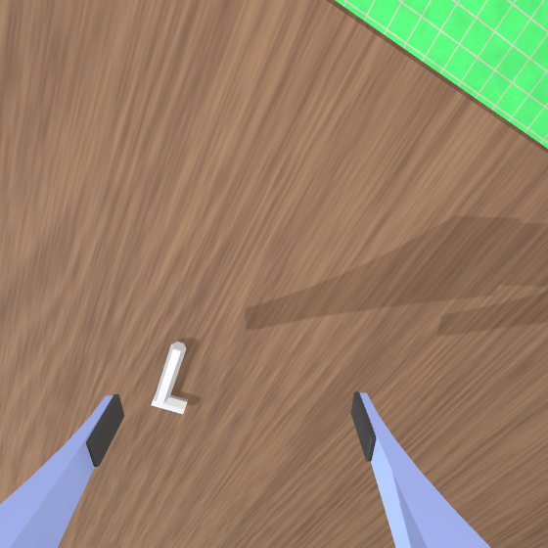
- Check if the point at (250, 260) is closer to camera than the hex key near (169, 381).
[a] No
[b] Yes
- b
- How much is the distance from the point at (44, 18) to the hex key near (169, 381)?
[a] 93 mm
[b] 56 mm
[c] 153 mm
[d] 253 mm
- c
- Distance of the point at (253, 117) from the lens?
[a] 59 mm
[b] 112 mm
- b
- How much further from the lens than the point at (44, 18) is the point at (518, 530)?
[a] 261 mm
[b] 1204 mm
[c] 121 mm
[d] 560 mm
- c
